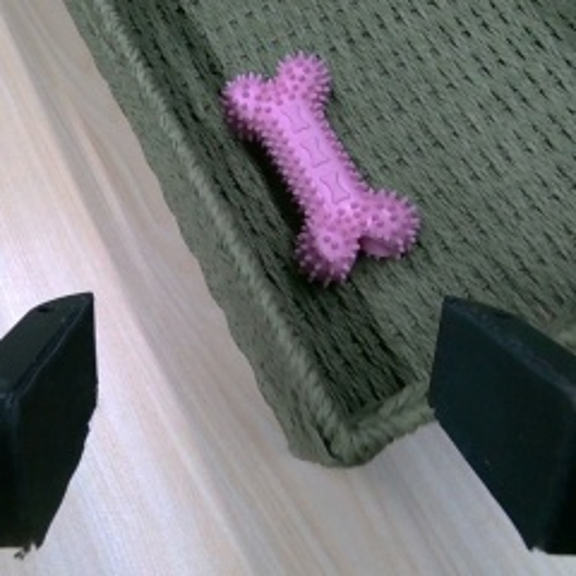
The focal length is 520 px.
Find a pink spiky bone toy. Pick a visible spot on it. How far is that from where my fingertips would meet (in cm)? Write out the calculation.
Where the fingertips would meet: at (254, 318), depth ≈ 11.2 cm
Pink spiky bone toy: at (322, 169), depth ≈ 24.1 cm
Forward = object depth − fingertip depth = 24.1 − 11.2 = 12.9 cm
Right of the fingertips ≈ 4.2 cm
Down from the fingertips ≈ -6.1 cm
Distance = √(forward² + right² + down²) = √(12.9² + 4.2² + (-6.1)²) = 14.9 cm
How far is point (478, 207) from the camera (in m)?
0.26
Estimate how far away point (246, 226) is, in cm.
26.8
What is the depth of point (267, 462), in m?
0.24
